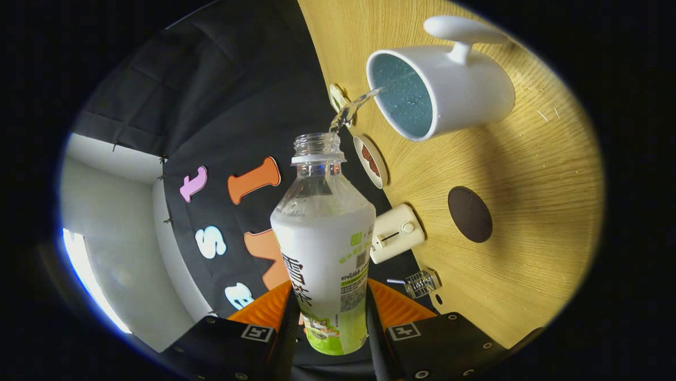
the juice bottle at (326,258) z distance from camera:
8 cm.
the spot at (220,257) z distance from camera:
79 cm.
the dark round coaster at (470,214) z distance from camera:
22 cm.
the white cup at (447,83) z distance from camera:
7 cm.
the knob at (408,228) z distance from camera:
41 cm.
